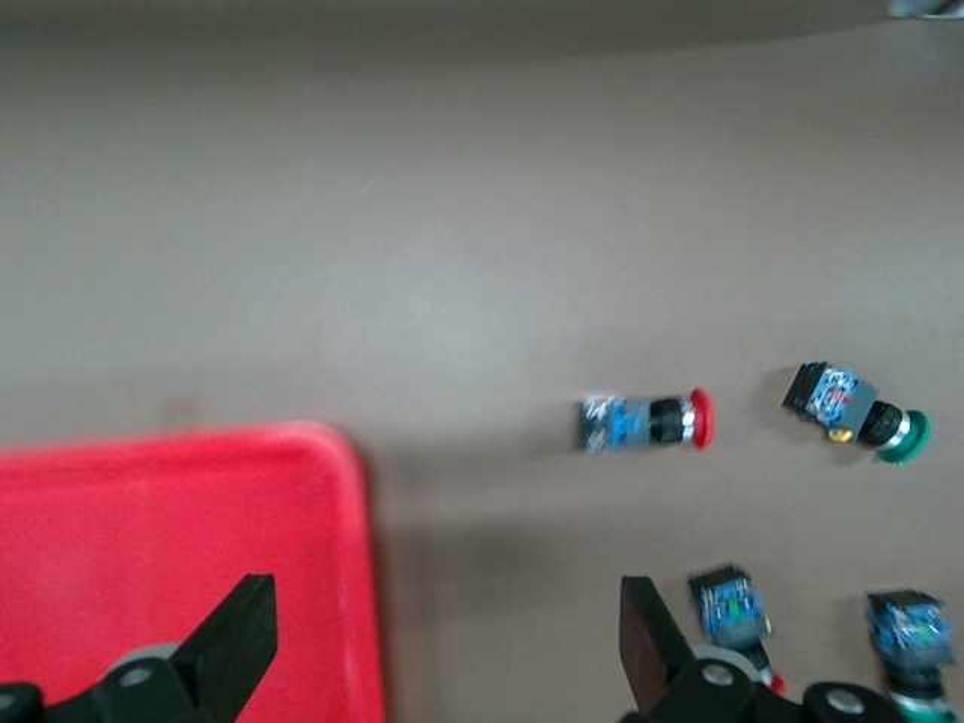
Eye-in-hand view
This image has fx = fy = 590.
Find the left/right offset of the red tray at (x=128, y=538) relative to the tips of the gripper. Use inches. To line the gripper up with the red tray at (x=128, y=538), it needs to move 8.4 inches left.
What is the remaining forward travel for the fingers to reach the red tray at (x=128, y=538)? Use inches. In the pointing direction, the distance still to close between the jaws and the red tray at (x=128, y=538) is 7.5 inches.
